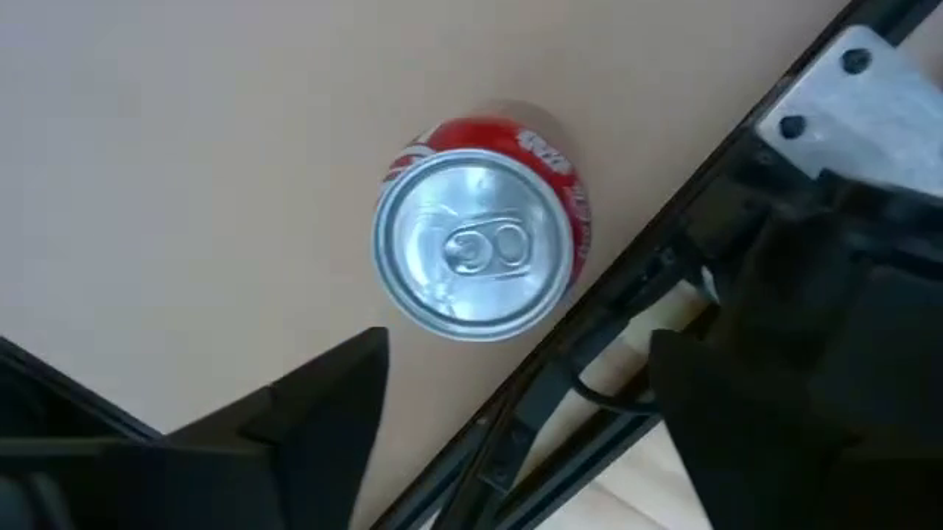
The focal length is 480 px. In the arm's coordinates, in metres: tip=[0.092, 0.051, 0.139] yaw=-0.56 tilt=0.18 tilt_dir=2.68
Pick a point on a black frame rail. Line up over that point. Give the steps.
Black frame rail: pixel (619, 324)
Spot straight below the gripper: (535, 299)
Error right in the image ≈ 0.034 m
Error up in the image ≈ -0.047 m
Image right, in the arm's axes = (cos(yaw), sin(yaw)) = (cos(-0.56), sin(-0.56)) = (0.847, -0.531)
Image up, in the arm's axes = (-sin(yaw), cos(yaw)) = (0.531, 0.847)
Move = error right * image right + error up * image up = 0.034 * (0.847, -0.531) + (-0.047) * (0.531, 0.847) = (0.004, -0.058) m
Target = tip + move = (0.092, 0.051) + (0.004, -0.058) = (0.096, -0.007) m
Length of the move = sqrt(0.004^2 + (-0.058)^2) = 0.058 m
Lined up before moving (within 0.02 m)? 0.058 >= 0.02, so no
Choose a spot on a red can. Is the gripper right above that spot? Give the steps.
Red can: pixel (479, 242)
Spot straight below the gripper: (535, 299)
Error right in the image ≈ -0.016 m
Error up in the image ≈ 0.016 m
Image right, in the arm's axes = (cos(yaw), sin(yaw)) = (cos(-0.56), sin(-0.56)) = (0.847, -0.531)
Image up, in the arm's axes = (-sin(yaw), cos(yaw)) = (0.531, 0.847)
Move = error right * image right + error up * image up = -0.016 * (0.847, -0.531) + 0.016 * (0.531, 0.847) = (-0.005, 0.022) m
Target = tip + move = (0.092, 0.051) + (-0.005, 0.022) = (0.087, 0.073) m
Length of the move = sqrt((-0.005)^2 + 0.022^2) = 0.023 m
Lined up (within 0.02 m)? 0.023 >= 0.02, so no
